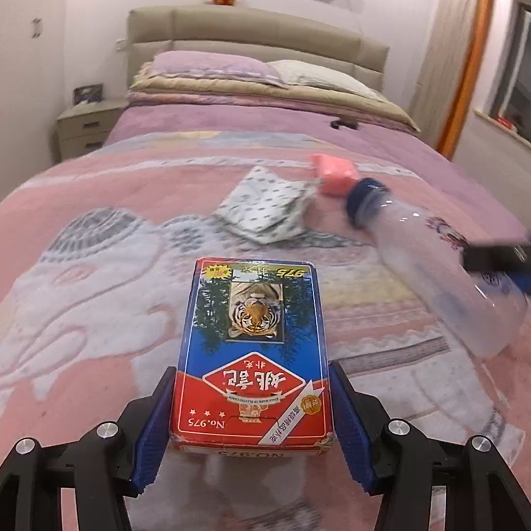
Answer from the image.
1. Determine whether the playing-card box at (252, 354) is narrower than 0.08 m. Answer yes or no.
yes
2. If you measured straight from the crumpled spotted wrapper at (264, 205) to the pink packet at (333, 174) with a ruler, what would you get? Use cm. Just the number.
8.2
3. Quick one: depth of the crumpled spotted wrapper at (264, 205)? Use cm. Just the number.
21.0
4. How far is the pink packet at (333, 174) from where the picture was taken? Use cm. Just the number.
24.2
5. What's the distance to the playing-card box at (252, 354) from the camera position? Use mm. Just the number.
113
